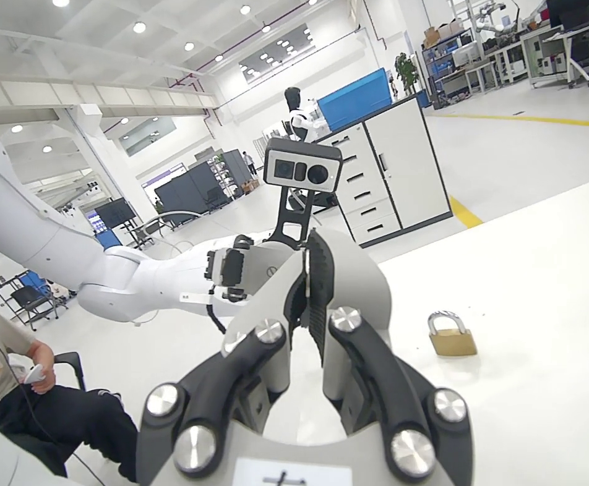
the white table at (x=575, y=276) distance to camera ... 13.2 inches
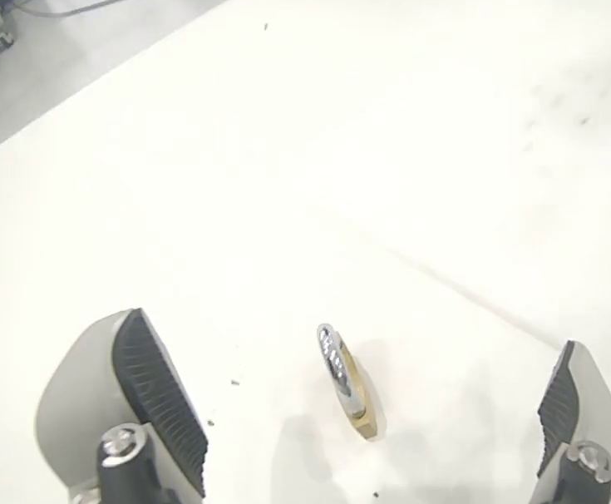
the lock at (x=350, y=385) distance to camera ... 5.7 inches
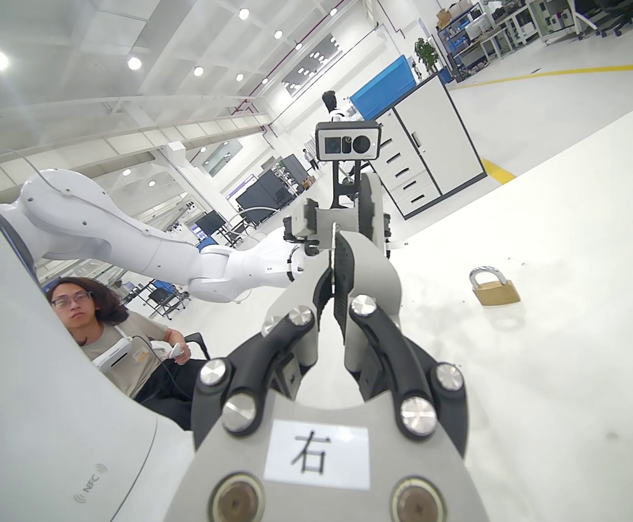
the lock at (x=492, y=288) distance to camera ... 11.1 inches
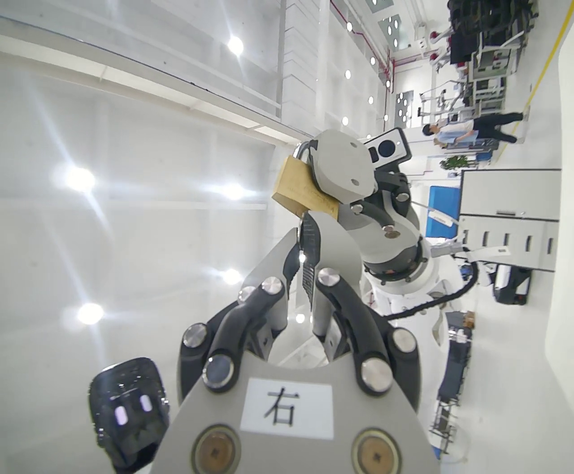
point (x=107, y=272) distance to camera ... 83.9 inches
